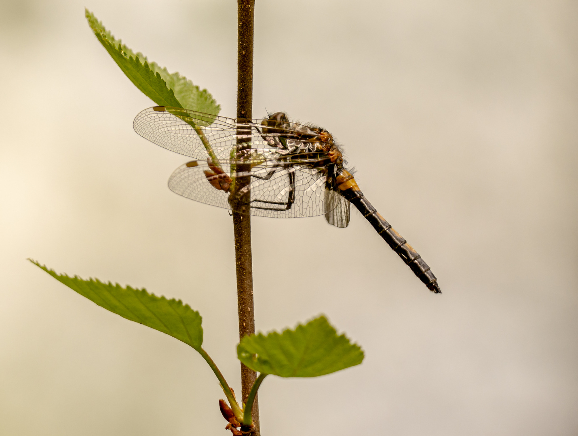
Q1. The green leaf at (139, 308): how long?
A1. 2.5 cm

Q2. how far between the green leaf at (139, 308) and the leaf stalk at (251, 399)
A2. 2.0 cm

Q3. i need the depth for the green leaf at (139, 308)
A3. 7.0 cm

